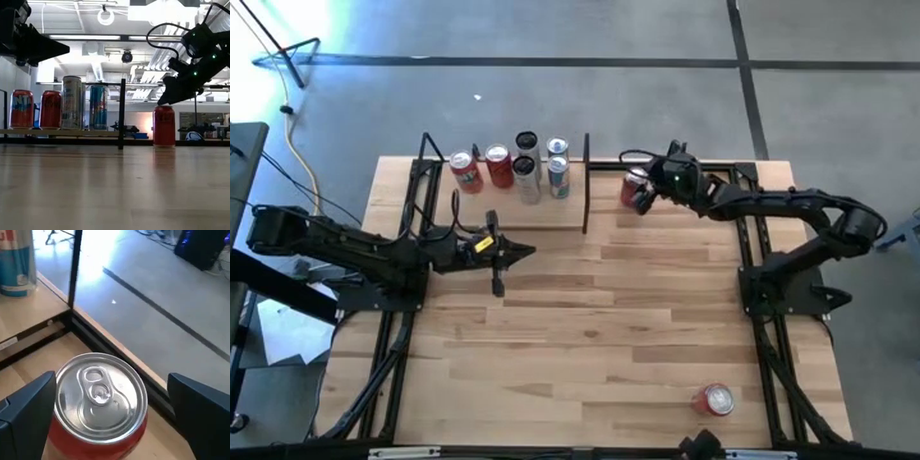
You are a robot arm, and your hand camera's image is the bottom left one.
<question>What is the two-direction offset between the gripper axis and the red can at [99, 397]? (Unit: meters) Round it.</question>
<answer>Left by 0.01 metres; down by 0.01 metres.</answer>
